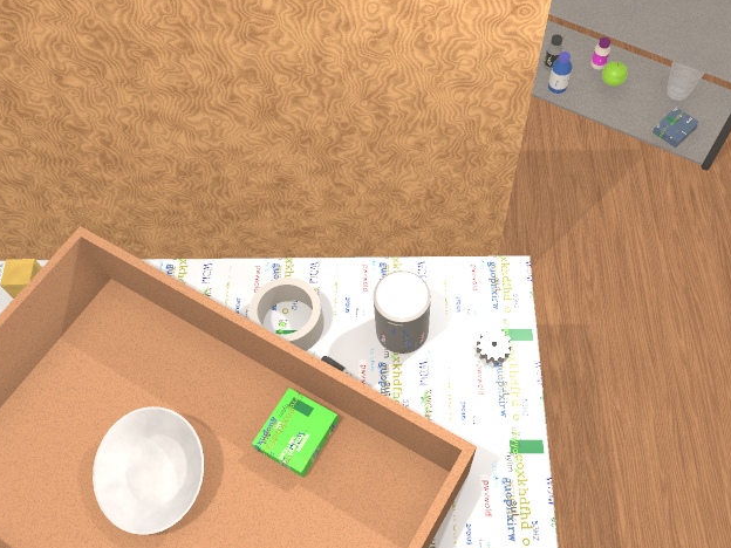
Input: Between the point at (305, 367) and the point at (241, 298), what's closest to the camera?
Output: The point at (305, 367).
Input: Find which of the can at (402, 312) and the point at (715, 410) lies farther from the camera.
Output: The point at (715, 410) lies farther out.
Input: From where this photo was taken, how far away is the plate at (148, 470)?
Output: Approximately 96.7 centimeters.
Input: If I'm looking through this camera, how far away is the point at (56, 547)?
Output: Depth: 94.2 centimeters.
